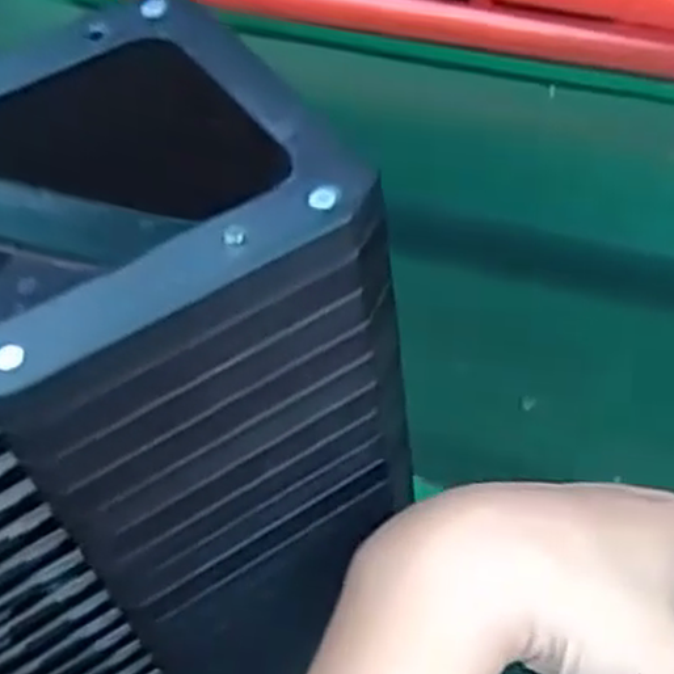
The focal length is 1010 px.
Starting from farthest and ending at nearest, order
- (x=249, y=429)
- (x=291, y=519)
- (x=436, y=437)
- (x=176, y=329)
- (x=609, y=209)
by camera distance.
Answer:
(x=609, y=209), (x=436, y=437), (x=291, y=519), (x=249, y=429), (x=176, y=329)

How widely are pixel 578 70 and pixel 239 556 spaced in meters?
0.528

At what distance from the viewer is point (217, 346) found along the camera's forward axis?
0.242 m

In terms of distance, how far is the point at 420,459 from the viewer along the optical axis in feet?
1.654

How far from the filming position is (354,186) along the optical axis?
0.243 meters

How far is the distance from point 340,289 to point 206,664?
0.139 metres

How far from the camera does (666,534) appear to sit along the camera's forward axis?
0.291m

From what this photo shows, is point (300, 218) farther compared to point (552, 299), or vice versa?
point (552, 299)

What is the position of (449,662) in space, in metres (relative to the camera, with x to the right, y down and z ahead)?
(0.030, 0.086, 0.255)

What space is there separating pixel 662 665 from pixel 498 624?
56 mm

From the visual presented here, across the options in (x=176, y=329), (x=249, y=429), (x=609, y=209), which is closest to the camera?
(x=176, y=329)

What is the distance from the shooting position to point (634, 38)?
0.701 meters

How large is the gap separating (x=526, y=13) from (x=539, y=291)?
25.1 cm

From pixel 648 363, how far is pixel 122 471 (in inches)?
14.56

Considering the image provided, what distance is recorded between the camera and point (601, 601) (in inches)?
10.51

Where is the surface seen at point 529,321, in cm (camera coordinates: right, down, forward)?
(10.7, -0.7, 55.7)

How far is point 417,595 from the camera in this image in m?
0.261

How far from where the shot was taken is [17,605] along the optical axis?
286 mm

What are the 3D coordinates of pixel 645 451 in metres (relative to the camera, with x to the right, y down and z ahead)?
(0.162, 0.061, 0.512)

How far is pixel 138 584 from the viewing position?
27.6 centimetres

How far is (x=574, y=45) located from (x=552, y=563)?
0.533 m

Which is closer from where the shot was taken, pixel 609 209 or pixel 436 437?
pixel 436 437

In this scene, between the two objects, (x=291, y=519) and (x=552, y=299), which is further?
(x=552, y=299)
